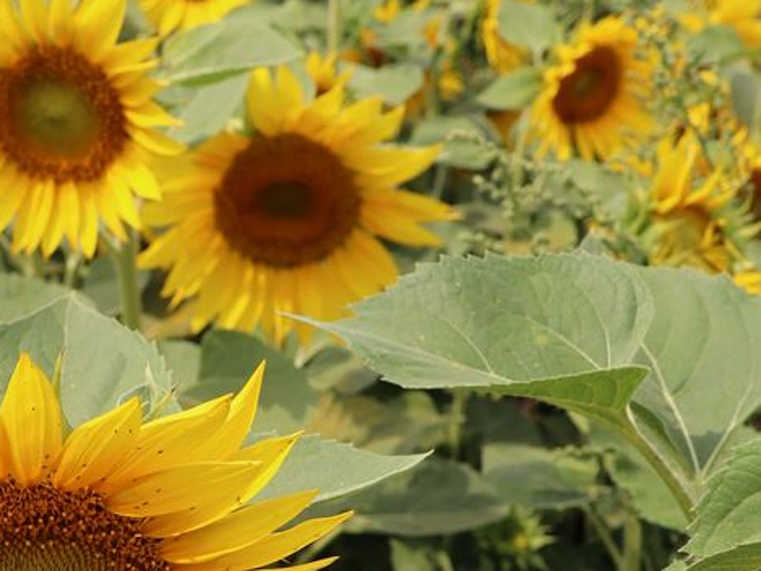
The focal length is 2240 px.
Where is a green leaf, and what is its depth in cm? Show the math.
Pixel: (511, 330)
Edges: (326, 326), (644, 333)
Size in the image = sqrt((644 - 326)**2 + (333 - 326)**2) = 318 px
Real size ~ 10.8 cm
Depth = focal length * real size / size in the image = 2240 * 10.8 / 318 = 76.1 cm
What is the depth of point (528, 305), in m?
0.767
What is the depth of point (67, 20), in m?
1.086
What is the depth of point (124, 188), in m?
1.120
